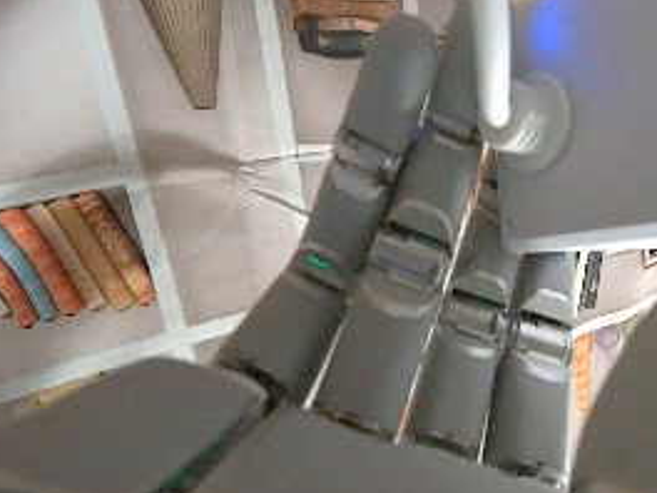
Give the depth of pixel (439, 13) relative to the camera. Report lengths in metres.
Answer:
0.685 metres
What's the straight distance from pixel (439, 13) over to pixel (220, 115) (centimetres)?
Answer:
27.7 centimetres
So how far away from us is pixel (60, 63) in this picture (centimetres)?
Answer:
58.9 centimetres
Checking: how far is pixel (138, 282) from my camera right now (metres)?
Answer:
0.614 metres
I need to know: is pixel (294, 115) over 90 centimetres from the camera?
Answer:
no
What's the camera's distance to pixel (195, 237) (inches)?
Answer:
24.8 inches
